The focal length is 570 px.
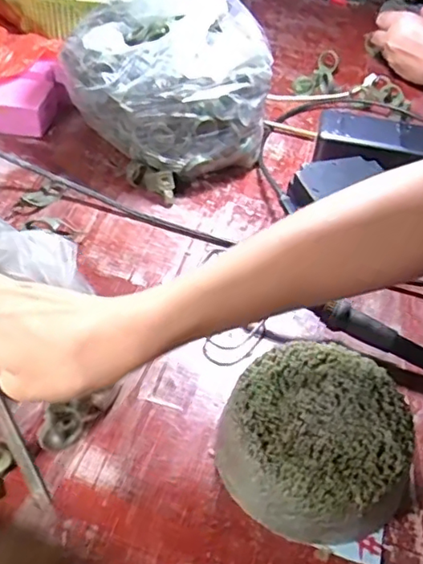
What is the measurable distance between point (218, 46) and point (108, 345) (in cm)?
35.7

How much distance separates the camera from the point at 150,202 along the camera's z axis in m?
0.51

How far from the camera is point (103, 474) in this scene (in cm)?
33.4

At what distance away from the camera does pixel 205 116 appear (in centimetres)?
48.4

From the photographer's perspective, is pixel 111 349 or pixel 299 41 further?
pixel 299 41

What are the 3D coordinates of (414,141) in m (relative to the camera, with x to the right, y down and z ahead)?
(0.185, -0.129, 0.516)

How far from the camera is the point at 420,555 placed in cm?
31.6

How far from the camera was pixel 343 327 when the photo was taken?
39.6cm

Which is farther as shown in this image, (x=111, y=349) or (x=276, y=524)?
(x=276, y=524)

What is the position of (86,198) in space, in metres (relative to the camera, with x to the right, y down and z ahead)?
(-0.111, -0.075, 0.505)

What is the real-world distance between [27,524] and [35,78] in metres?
0.44

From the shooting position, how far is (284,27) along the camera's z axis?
800mm

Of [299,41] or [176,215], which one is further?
[299,41]

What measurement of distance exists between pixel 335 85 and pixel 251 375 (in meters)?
0.45

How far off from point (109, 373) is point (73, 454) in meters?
0.09

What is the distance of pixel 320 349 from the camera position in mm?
354

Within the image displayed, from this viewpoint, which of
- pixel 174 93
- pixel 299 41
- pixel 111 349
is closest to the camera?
pixel 111 349

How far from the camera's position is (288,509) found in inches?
11.97

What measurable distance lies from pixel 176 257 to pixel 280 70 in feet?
1.19

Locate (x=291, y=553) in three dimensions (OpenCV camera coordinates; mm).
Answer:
(43, 144, 312)

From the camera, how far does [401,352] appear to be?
0.39 m

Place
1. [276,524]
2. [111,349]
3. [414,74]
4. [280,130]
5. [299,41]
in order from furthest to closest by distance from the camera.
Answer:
[299,41]
[414,74]
[280,130]
[276,524]
[111,349]

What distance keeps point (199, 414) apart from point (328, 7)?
2.375ft
